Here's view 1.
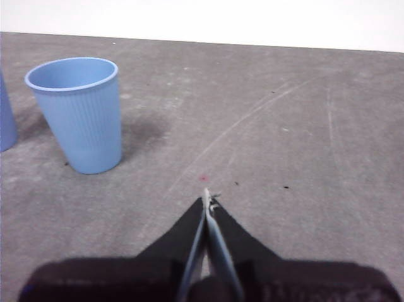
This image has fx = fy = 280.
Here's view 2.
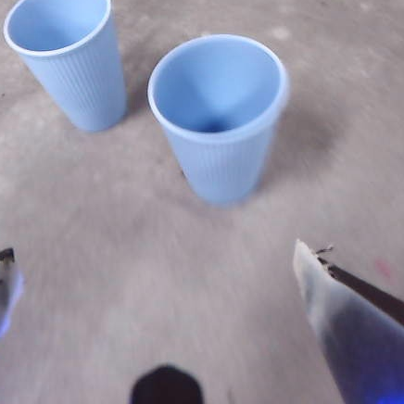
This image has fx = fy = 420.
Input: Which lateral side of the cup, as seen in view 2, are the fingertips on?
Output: Right.
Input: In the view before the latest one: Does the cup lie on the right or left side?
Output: Left.
